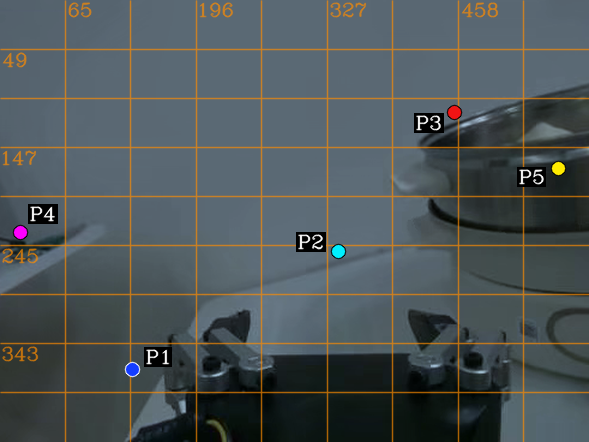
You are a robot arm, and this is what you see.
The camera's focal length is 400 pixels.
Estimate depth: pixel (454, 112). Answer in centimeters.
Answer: 66.7 centimeters
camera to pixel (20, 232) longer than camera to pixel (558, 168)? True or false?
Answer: true
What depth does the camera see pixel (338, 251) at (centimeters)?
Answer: 74.7 centimeters
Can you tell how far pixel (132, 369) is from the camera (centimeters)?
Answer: 84.4 centimeters
